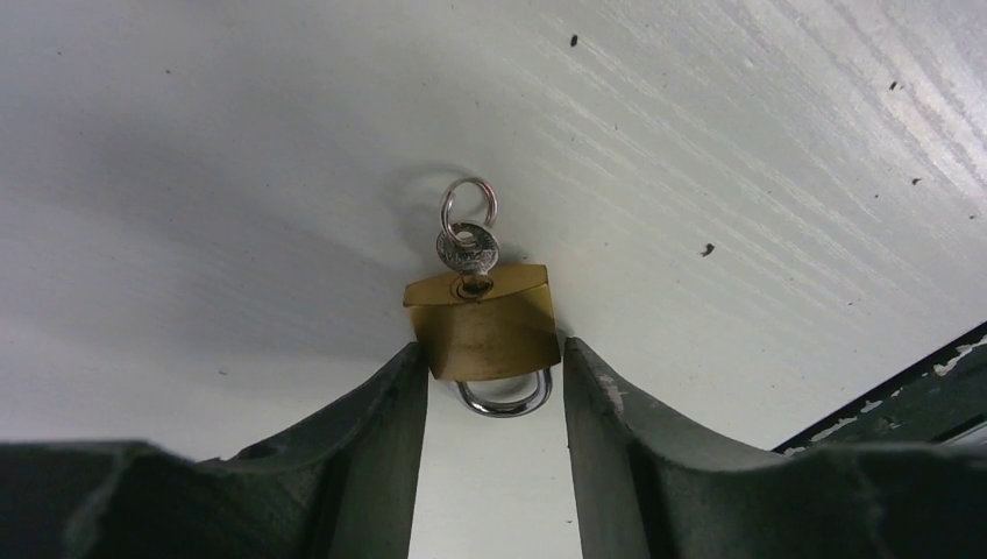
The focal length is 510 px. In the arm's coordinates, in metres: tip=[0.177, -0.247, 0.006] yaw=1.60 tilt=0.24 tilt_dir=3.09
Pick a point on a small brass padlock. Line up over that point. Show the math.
Small brass padlock: at (481, 313)
Where the gripper would land: (494, 343)
Offset right in the picture ≈ -0.003 m
Offset up in the picture ≈ 0.023 m
Picture right, in the arm's axes = (cos(yaw), sin(yaw)) = (cos(1.60), sin(1.60)) = (-0.029, 1.000)
Picture up, in the arm's axes = (-sin(yaw), cos(yaw)) = (-1.000, -0.029)
Move = offset right × picture right + offset up × picture up = -0.003 × (-0.029, 1.000) + 0.023 × (-1.000, -0.029) = (-0.023, -0.004) m
New position = tip + move = (0.177, -0.247) + (-0.023, -0.004) = (0.154, -0.251) m
Length of the move = √((-0.023)² + (-0.004)²) = 0.023 m
Lined up before moving (within 0.02 m)? 0.023 ≥ 0.02, so no
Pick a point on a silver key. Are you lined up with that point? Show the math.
Silver key: at (470, 261)
Where the gripper would land: (494, 343)
Offset right in the picture ≈ -0.006 m
Offset up in the picture ≈ 0.034 m
Picture right, in the arm's axes = (cos(yaw), sin(yaw)) = (cos(1.60), sin(1.60)) = (-0.029, 1.000)
Picture up, in the arm's axes = (-sin(yaw), cos(yaw)) = (-1.000, -0.029)
Move = offset right × picture right + offset up × picture up = -0.006 × (-0.029, 1.000) + 0.034 × (-1.000, -0.029) = (-0.034, -0.007) m
New position = tip + move = (0.177, -0.247) + (-0.034, -0.007) = (0.143, -0.254) m
Length of the move = √((-0.034)² + (-0.007)²) = 0.035 m
Lined up (within 0.02 m)? 0.035 ≥ 0.02, so no
